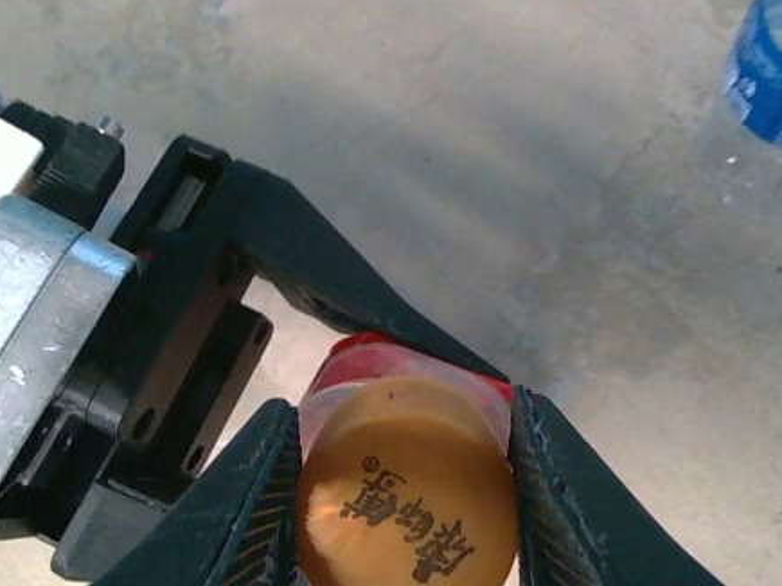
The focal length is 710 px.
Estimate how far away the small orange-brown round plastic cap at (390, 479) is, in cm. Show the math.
Real size ≈ 2.7 cm
Edge pixels: (299, 479), (513, 479)
Apparent size = 513 - 299 = 214 px
Distance from the camera = focal length × real size / apparent size = 710 × 2.7 / 214 = 9.0 cm
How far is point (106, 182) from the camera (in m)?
0.13
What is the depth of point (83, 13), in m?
0.47
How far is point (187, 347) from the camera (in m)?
0.17
